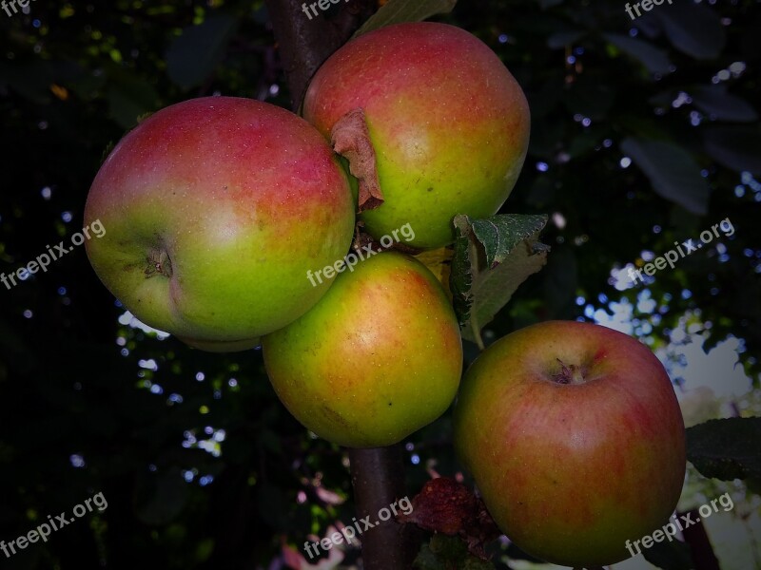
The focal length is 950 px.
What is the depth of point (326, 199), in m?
0.267
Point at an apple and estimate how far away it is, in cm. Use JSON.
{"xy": [220, 220], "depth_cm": 25.2}
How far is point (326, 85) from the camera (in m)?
0.288
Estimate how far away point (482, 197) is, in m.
0.289
